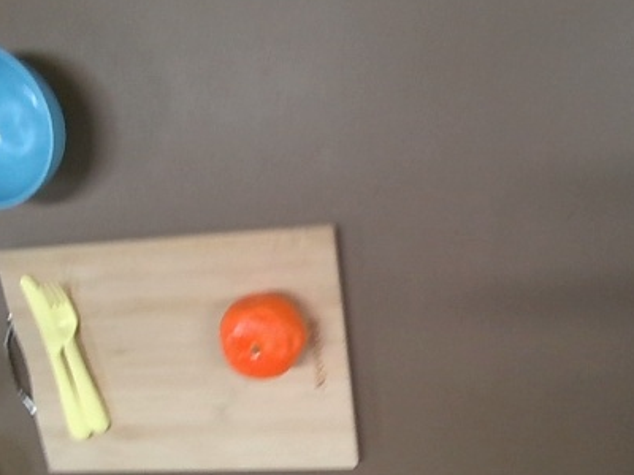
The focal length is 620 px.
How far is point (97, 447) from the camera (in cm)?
63.4
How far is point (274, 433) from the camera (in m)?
0.60
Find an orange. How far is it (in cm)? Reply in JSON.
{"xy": [262, 330], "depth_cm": 51.8}
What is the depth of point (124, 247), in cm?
56.9
